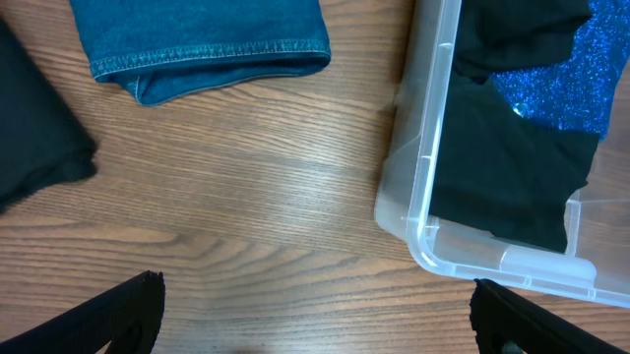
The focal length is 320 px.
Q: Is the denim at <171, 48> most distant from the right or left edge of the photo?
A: right
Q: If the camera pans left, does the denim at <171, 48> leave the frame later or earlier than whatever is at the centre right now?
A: later
